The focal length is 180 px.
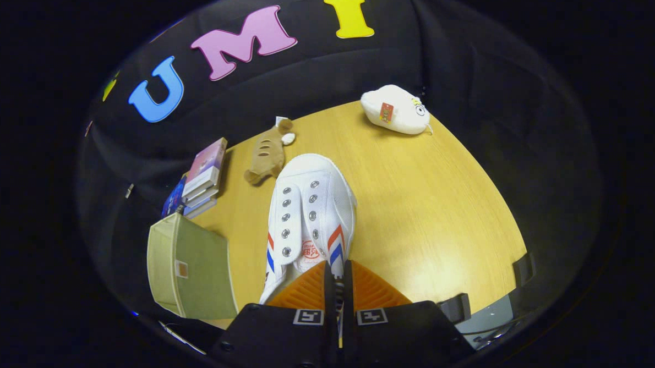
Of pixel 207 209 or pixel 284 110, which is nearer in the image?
pixel 207 209

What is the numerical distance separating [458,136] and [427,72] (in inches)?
15.89

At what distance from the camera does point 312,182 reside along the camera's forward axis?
17.1 cm

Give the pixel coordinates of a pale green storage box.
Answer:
[190,268]

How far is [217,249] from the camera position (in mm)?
351

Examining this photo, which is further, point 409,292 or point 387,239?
point 387,239

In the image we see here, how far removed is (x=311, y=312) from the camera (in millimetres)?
62

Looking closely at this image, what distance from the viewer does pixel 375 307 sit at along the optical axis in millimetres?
70

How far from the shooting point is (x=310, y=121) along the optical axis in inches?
25.51

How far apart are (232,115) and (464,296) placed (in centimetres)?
93.3

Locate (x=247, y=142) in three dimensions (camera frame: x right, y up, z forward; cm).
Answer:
(-34.9, 21.0, 71.7)

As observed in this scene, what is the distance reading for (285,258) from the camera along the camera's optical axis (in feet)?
0.416

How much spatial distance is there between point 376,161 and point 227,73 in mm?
655

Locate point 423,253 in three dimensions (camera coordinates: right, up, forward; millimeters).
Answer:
(159, -133, 250)

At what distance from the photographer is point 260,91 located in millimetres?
581

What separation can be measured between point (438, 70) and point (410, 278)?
2.995ft

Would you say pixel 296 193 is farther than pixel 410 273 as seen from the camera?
No

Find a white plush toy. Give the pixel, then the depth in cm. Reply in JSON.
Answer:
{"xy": [396, 110], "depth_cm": 35.9}

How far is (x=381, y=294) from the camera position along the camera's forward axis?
0.083 metres

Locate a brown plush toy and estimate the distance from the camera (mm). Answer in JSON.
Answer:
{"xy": [267, 155], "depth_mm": 476}
